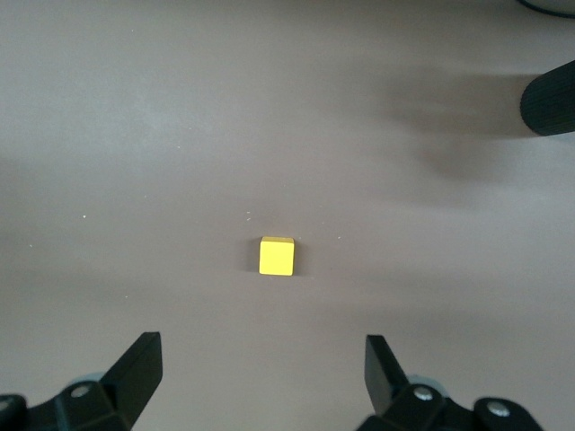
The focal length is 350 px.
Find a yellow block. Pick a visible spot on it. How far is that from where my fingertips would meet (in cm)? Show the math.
Where the fingertips would meet: at (266, 343), depth ≈ 16.4 cm
Yellow block: at (276, 250), depth ≈ 51.8 cm
Forward = object depth - fingertip depth = 51.8 - 16.4 = 35.4 cm
Right of the fingertips ≈ -0.9 cm
Down from the fingertips ≈ -0.9 cm
Straight-line distance = sqrt(forward^2 + right^2 + down^2) = sqrt(35.4^2 + (-0.9)^2 + (-0.9)^2) = 35.4 cm
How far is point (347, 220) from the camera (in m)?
0.558
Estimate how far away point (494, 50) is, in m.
0.527
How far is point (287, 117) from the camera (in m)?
0.540
